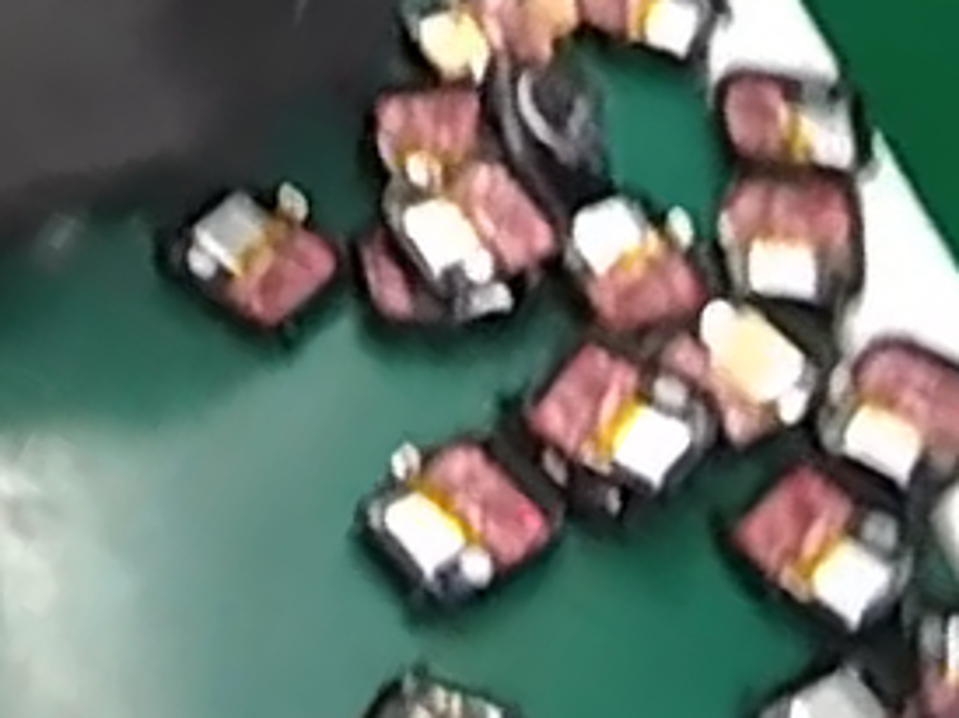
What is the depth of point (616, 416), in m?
0.499
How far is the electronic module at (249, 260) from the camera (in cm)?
54.7
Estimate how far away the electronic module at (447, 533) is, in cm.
49.7
